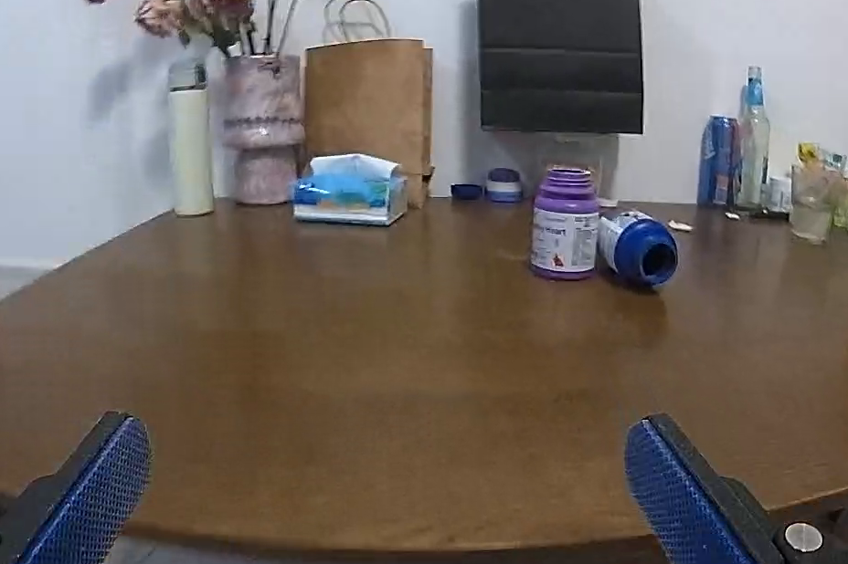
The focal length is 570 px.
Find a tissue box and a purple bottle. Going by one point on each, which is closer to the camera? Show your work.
Tissue box: at (345, 189), depth ≈ 72.3 cm
Purple bottle: at (564, 214), depth ≈ 48.9 cm
Comparison: 48.9 < 72.3
Closer to the camera: purple bottle
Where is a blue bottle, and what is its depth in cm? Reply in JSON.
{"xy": [635, 243], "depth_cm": 46.4}
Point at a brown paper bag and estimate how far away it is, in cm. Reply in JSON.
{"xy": [366, 94], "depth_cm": 85.9}
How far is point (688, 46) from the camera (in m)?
0.856
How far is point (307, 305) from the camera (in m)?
0.453
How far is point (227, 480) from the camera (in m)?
0.234
